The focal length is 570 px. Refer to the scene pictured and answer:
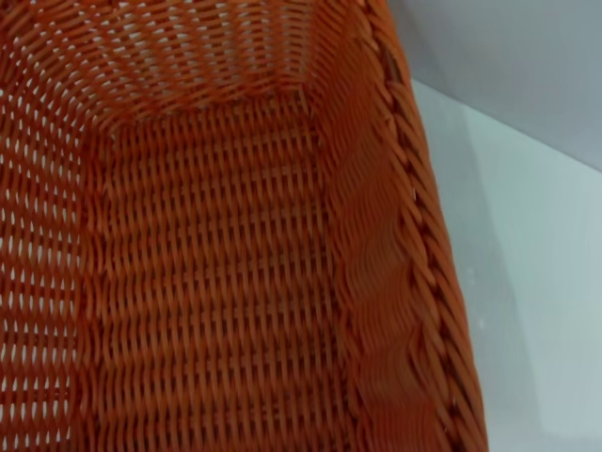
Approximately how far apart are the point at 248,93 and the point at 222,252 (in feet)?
0.324

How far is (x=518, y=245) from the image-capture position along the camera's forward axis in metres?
0.305

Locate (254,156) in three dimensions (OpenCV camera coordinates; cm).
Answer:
(-3.1, -4.1, 33.0)

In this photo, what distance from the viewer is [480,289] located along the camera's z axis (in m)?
0.302

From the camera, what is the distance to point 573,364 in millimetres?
284

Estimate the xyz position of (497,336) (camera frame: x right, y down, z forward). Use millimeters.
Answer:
(97, 56, 294)

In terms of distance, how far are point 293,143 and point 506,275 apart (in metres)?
0.138

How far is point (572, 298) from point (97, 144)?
0.278 meters

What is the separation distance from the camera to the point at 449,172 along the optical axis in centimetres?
31.4

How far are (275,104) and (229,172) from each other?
50 millimetres

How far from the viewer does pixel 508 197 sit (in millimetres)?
314

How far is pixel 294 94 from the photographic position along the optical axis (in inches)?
13.26

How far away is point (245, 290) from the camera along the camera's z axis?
0.305 meters

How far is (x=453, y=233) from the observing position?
309 mm

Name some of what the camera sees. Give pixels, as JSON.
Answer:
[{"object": "woven basket", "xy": [217, 283]}]
